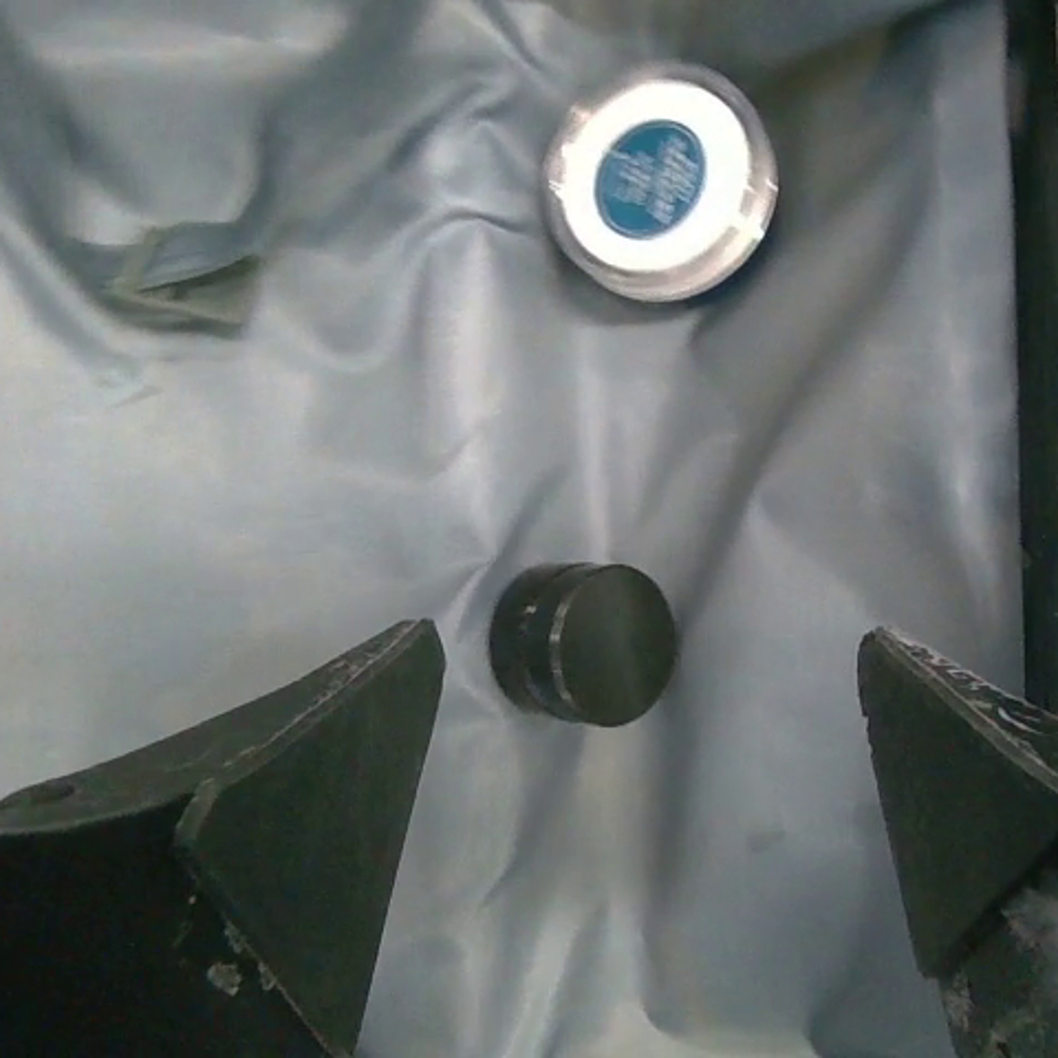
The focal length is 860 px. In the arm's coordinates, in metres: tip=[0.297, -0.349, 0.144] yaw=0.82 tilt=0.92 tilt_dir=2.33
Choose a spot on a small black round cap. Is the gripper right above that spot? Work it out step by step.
Small black round cap: pixel (583, 638)
Spot straight below the gripper: (624, 622)
Offset right in the picture ~ -0.011 m
Offset up in the picture ~ -0.004 m
Picture right, in the arm's axes = (cos(yaw), sin(yaw)) = (cos(0.82), sin(0.82)) = (0.682, 0.731)
Picture up, in the arm's axes = (-sin(yaw), cos(yaw)) = (-0.731, 0.682)
Move = offset right * picture right + offset up * picture up = -0.011 * (0.682, 0.731) + (-0.004) * (-0.731, 0.682) = (-0.005, -0.011) m
New position = tip + move = (0.297, -0.349) + (-0.005, -0.011) = (0.292, -0.360) m
Distance to move = sqrt((-0.005)**2 + (-0.011)**2) = 0.012 m
Lined up (within 0.02 m)? 0.012 < 0.02, so yes
